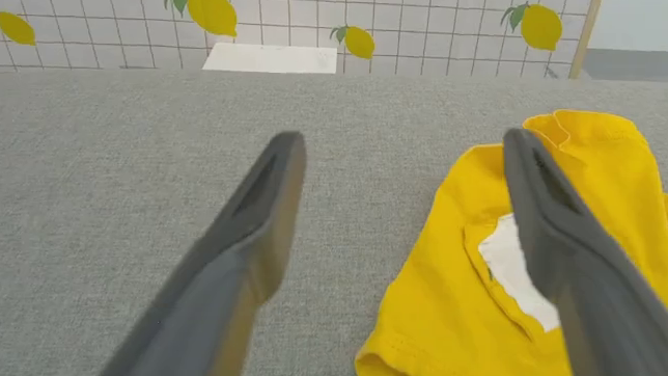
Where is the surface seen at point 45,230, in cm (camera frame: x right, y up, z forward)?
(-14.4, -2.0, 27.2)

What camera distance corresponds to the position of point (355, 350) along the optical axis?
21.5cm

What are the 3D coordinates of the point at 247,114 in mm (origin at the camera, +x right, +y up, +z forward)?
(-59, 51, 351)

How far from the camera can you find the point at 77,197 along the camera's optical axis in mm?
288

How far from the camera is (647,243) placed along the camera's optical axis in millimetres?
245

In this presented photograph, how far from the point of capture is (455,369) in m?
0.198

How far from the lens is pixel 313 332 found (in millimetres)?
222

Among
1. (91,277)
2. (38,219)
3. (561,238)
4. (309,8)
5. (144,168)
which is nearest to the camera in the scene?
(561,238)

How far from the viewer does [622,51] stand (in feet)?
3.541

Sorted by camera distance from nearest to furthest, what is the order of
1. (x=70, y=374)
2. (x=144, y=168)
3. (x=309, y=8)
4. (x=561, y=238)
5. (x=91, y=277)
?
(x=561, y=238) < (x=70, y=374) < (x=91, y=277) < (x=144, y=168) < (x=309, y=8)

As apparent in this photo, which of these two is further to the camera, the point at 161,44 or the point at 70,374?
the point at 161,44

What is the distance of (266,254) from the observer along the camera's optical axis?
0.087 metres

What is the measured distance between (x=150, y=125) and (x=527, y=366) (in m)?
0.264

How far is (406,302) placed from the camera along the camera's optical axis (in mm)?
222

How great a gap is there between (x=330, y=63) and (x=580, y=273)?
2.744 ft

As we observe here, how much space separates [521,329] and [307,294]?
3.65 inches

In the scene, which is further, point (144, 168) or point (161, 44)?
point (161, 44)

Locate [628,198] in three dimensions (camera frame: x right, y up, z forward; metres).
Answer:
(0.160, -0.007, 0.265)

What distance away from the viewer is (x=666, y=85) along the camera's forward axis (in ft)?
1.341

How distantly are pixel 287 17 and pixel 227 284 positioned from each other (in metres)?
0.855

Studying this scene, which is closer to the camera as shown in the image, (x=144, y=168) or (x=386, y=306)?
(x=386, y=306)

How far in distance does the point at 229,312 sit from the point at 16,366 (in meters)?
0.186

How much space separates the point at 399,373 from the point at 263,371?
53 millimetres
